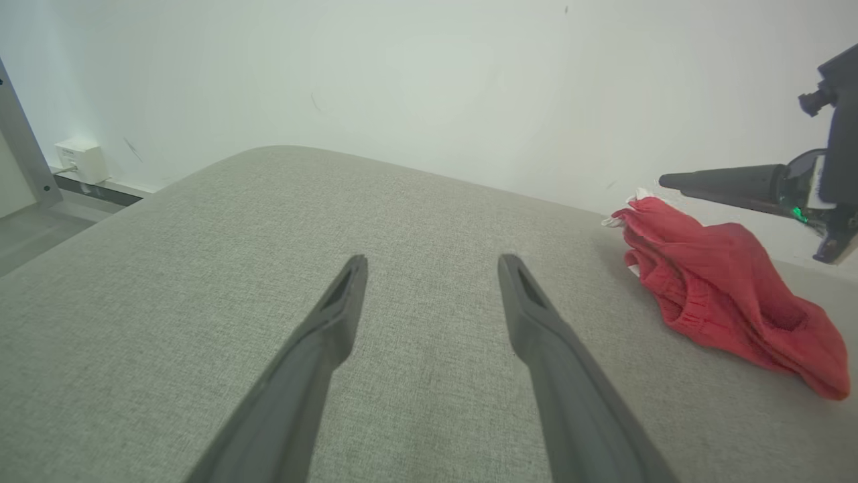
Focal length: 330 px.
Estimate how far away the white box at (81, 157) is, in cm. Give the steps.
Real size ≈ 11.4 cm
Endpoints: (75, 138), (89, 184)
Size in pixels = √((89 − 75)² + (184 − 138)²) = 48 px
Depth = focal length × real size ÷ size in pixels = 330 × 11.4 ÷ 48 = 78.4 cm
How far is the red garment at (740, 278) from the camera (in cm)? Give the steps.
Real size ≈ 8.5 cm
Endpoints: (713, 346), (757, 240)
Size in pixels = √((757 − 713)² + (346 − 240)²) = 115 px
Depth = focal length × real size ÷ size in pixels = 330 × 8.5 ÷ 115 = 24.4 cm
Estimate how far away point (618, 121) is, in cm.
54.6
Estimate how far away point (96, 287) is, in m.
0.22
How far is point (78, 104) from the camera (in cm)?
68.9
